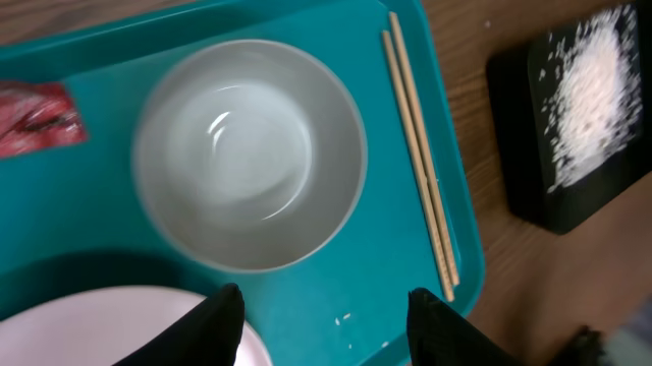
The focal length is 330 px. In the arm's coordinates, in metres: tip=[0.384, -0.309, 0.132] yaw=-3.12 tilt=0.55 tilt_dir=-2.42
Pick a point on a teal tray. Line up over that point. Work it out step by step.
Teal tray: pixel (79, 239)
Where the gripper would land: (238, 215)
Gap right in the image ≈ -0.086 m
Gap up in the image ≈ -0.008 m
Image right, in the arm's axes = (cos(yaw), sin(yaw)) = (cos(-3.12), sin(-3.12)) = (-1.000, -0.022)
Image up, in the arm's axes = (-sin(yaw), cos(yaw)) = (0.022, -1.000)
Move = gap right · image right + gap up · image up = -0.086 · (-1.000, -0.022) + (-0.008) · (0.022, -1.000) = (0.086, 0.010) m
New position = tip + move = (0.384, -0.309) + (0.086, 0.010) = (0.470, -0.299) m
Distance to move = √(0.086² + 0.010²) = 0.087 m
Lined up before the move (within 0.02 m)? 0.087 ≥ 0.02, so no
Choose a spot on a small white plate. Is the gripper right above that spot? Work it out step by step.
Small white plate: pixel (85, 329)
Where the gripper would land: (238, 215)
Gap right in the image ≈ -0.085 m
Gap up in the image ≈ -0.058 m
Image right, in the arm's axes = (cos(yaw), sin(yaw)) = (cos(-3.12), sin(-3.12)) = (-1.000, -0.022)
Image up, in the arm's axes = (-sin(yaw), cos(yaw)) = (0.022, -1.000)
Move = gap right · image right + gap up · image up = -0.085 · (-1.000, -0.022) + (-0.058) · (0.022, -1.000) = (0.084, 0.060) m
New position = tip + move = (0.384, -0.309) + (0.084, 0.060) = (0.468, -0.249) m
Distance to move = √(0.084² + 0.060²) = 0.103 m
Lined up (within 0.02 m)? 0.103 ≥ 0.02, so no
